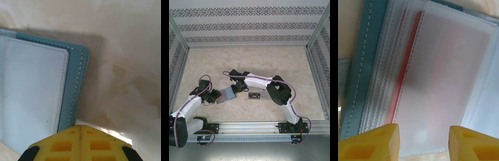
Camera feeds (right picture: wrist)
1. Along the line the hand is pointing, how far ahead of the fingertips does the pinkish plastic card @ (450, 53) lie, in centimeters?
3.4 centimeters.
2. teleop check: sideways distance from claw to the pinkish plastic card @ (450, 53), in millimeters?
Right by 15 millimeters.
